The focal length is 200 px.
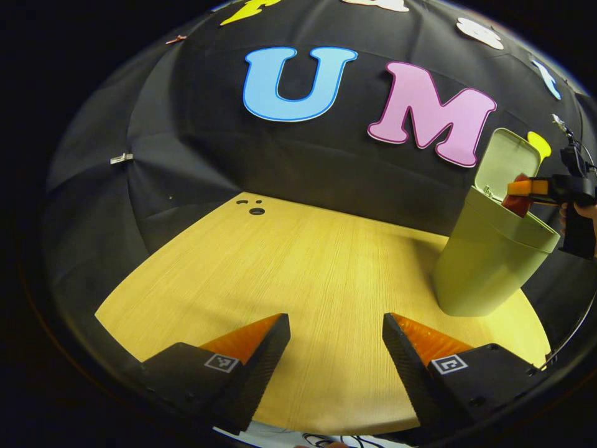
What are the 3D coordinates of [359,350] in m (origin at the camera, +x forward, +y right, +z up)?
(0.257, 0.091, -0.240)

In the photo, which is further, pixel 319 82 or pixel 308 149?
pixel 308 149

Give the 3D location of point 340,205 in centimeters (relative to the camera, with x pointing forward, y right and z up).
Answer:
(67.9, 14.5, 7.3)

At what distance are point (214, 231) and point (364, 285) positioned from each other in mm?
437

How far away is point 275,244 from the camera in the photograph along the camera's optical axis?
525 millimetres

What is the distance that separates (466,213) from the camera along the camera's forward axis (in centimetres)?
31.8

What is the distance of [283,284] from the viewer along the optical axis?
396 millimetres

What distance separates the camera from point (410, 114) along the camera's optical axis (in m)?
0.41

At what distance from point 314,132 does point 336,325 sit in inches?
22.14

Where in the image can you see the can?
(516, 202)

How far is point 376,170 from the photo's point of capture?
0.55 metres

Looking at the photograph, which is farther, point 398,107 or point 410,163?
point 410,163

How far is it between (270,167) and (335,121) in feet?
0.92

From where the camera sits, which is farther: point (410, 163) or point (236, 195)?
point (236, 195)

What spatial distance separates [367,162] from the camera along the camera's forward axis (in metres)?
0.55

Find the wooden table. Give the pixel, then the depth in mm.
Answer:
(310,268), 448 mm

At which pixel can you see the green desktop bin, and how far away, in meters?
[489,262], 0.213 meters

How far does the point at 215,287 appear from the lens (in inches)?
14.32

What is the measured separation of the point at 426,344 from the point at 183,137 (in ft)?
2.86

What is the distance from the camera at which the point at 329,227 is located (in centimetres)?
63.3
